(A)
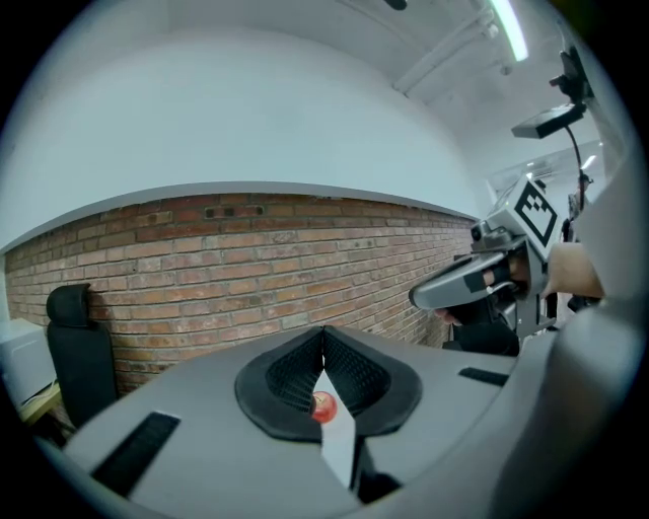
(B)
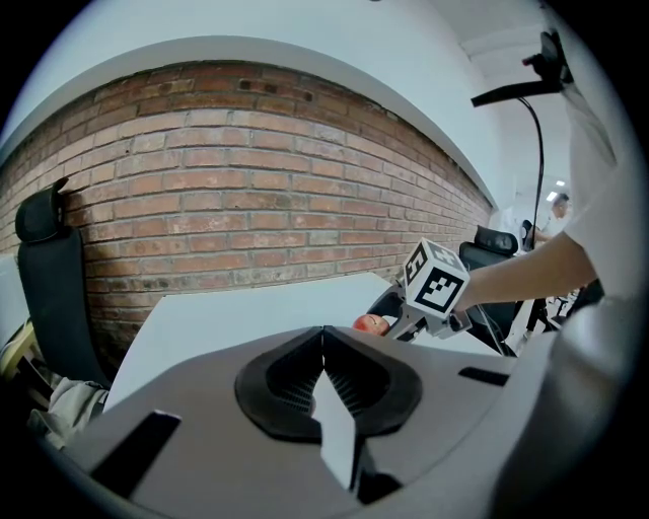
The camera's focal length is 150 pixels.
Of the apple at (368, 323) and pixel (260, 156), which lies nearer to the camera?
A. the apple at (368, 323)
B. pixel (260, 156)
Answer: A
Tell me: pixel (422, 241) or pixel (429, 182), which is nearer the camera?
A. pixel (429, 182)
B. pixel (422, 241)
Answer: B
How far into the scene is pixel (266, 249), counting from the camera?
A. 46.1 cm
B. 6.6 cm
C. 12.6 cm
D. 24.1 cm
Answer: A
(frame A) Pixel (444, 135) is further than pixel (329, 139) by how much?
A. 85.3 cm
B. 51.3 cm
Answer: A
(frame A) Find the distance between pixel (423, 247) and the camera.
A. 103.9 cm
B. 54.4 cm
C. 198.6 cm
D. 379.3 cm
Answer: A
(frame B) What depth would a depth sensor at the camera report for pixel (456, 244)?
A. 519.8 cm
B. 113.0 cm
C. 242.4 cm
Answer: B
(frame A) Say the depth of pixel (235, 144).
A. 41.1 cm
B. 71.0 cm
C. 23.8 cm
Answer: A
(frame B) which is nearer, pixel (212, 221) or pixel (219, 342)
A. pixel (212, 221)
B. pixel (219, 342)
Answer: B
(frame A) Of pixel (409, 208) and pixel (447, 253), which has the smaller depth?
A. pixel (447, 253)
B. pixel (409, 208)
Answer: B
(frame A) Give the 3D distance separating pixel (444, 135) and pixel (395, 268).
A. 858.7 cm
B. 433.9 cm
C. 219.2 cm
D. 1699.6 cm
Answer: C
